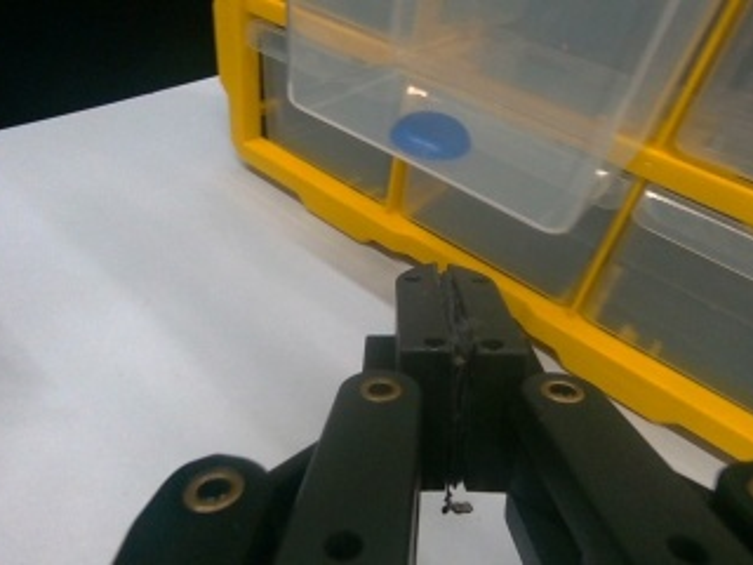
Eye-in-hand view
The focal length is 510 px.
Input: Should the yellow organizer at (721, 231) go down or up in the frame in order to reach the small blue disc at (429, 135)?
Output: Up
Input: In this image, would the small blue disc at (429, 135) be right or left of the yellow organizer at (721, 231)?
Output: Left
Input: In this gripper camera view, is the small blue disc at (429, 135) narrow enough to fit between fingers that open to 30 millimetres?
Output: Yes
